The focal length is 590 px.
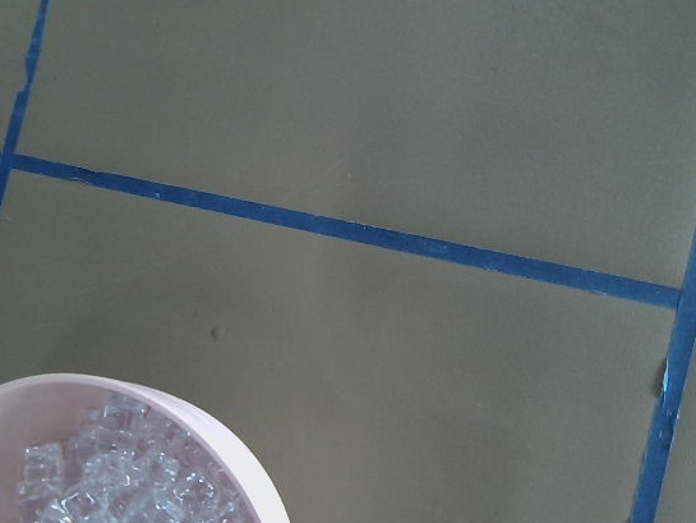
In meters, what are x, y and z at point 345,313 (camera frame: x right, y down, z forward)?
(-0.001, 0.029, 0.322)

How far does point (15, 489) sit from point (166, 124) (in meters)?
0.220

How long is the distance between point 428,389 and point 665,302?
0.123m

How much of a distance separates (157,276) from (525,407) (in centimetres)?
21.8

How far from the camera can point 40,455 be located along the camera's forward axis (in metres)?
0.302

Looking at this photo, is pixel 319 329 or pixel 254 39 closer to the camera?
pixel 319 329

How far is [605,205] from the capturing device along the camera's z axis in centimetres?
30.0

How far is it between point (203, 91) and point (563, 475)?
0.948ft

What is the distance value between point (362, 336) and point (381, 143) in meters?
0.106

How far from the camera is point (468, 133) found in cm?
31.7

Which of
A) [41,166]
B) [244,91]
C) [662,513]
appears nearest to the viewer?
[662,513]

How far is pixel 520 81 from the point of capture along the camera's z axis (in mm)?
314

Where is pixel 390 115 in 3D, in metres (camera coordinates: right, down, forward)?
(0.023, -0.080, 0.327)

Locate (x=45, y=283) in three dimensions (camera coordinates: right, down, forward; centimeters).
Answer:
(-19.0, 1.4, 36.3)

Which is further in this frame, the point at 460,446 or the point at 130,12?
the point at 130,12

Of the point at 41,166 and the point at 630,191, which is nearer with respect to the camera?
the point at 630,191

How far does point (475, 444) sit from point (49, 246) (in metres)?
0.281

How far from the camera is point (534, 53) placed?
0.314 metres

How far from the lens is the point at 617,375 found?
292 millimetres

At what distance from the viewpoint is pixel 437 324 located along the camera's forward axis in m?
0.311

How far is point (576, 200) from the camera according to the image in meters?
0.303

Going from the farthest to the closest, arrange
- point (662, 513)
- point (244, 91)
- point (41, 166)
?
point (41, 166)
point (244, 91)
point (662, 513)

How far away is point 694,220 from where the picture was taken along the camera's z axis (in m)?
0.291
